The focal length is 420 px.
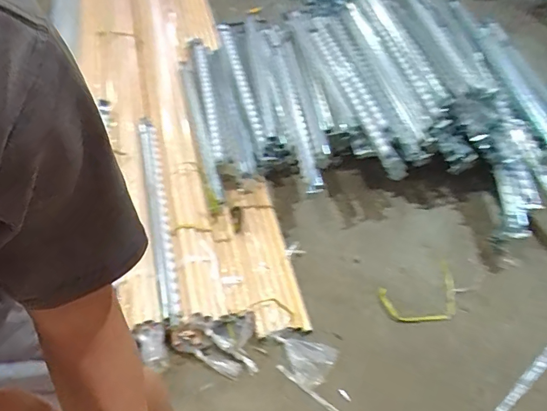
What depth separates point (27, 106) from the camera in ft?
0.65

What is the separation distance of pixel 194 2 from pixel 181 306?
6.608ft

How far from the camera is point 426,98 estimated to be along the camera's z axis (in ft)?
5.44

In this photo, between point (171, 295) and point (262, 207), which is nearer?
point (171, 295)

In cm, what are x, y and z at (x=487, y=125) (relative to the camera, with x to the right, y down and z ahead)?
(75.2, -28.0, 149.0)

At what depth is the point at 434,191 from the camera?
165.5cm

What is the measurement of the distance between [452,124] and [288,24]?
1.14 metres

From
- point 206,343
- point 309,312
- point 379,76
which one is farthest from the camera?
point 379,76

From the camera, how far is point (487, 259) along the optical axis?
147.1cm

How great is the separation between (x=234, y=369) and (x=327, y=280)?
0.46 meters

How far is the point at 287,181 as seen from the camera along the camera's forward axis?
1.73 meters

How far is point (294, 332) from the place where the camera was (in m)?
1.29

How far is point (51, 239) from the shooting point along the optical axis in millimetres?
280

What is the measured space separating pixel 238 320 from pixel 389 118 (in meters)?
0.90

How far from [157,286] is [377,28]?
62.19 inches

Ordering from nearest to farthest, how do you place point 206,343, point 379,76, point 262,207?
point 206,343, point 262,207, point 379,76

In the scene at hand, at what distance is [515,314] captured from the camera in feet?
4.54

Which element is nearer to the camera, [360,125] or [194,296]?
[194,296]

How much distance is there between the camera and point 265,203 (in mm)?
1607

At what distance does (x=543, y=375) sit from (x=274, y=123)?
1267 millimetres

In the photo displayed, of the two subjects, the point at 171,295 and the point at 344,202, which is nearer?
the point at 171,295

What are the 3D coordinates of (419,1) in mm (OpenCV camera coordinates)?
(872, -1216, 2526)

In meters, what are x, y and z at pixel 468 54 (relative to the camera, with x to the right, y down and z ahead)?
(0.867, -0.672, 1.884)
